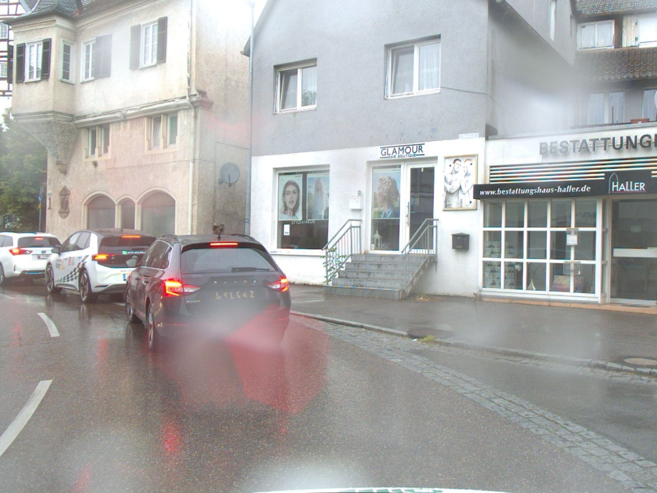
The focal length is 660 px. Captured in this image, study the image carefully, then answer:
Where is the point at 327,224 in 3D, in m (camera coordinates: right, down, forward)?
(-0.02, -0.58, 18.47)

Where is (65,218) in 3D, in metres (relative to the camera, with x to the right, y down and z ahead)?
(-10.57, -1.09, 27.19)

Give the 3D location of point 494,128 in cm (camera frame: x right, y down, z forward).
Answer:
(400, -271, 1584)

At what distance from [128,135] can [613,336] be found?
19368mm

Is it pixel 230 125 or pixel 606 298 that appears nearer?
pixel 606 298

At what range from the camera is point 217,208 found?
22.6 meters

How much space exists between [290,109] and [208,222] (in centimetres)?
496

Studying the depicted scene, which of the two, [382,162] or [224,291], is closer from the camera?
[224,291]

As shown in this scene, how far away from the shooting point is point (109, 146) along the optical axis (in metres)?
25.6

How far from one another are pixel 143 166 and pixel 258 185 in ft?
19.7

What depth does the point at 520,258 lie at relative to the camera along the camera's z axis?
54.8ft

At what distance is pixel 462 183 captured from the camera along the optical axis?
15921 millimetres

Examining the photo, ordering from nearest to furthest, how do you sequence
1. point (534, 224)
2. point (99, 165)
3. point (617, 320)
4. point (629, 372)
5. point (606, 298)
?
1. point (629, 372)
2. point (617, 320)
3. point (606, 298)
4. point (534, 224)
5. point (99, 165)

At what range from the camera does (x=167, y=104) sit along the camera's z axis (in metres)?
22.6

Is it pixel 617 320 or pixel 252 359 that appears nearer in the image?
pixel 252 359

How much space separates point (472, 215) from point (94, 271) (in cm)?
864

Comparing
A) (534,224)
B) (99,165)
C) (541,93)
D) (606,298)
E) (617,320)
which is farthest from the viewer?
(99,165)

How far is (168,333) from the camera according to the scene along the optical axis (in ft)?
26.3

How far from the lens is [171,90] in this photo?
885 inches

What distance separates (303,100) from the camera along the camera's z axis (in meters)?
19.3

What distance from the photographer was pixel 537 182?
14.6 m

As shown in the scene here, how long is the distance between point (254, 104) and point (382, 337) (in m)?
11.9

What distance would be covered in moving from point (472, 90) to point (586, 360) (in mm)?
9126
